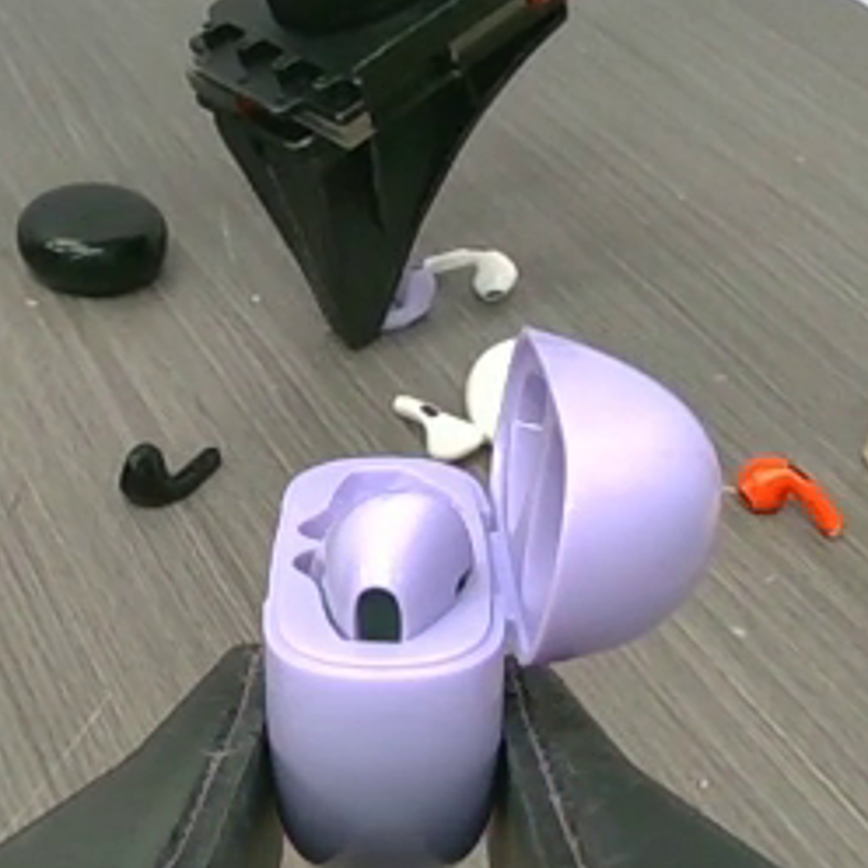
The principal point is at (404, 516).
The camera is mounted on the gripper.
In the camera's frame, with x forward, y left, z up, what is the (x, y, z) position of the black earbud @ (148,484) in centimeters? (37.4, 7.0, 0.9)
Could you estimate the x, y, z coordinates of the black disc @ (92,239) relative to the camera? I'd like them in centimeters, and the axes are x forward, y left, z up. (44.0, 10.0, 8.8)
